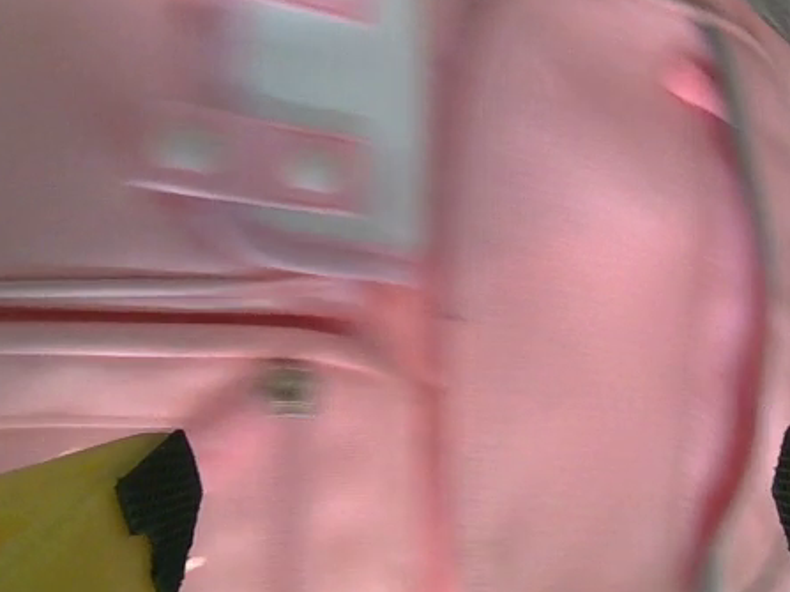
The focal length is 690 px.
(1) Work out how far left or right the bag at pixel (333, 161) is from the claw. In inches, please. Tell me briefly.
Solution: 1.6 inches left.
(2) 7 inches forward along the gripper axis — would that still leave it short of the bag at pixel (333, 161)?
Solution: nope
